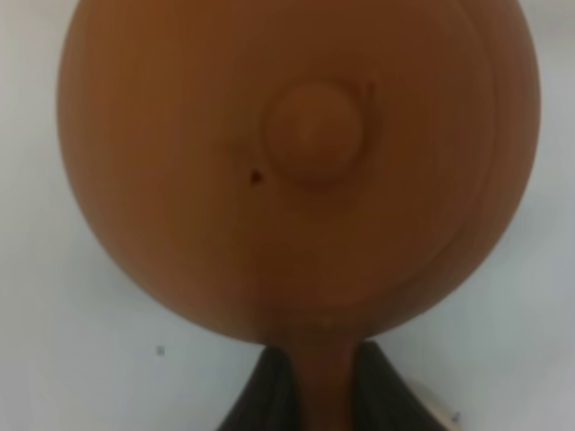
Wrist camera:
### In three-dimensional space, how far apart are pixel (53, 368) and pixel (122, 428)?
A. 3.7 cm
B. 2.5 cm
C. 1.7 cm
A

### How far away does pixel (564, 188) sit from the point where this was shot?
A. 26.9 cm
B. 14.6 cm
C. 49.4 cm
A

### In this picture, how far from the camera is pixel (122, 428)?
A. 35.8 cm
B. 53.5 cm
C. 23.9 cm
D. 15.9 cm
C

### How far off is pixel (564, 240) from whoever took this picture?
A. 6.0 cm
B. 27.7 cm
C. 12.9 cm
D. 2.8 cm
B

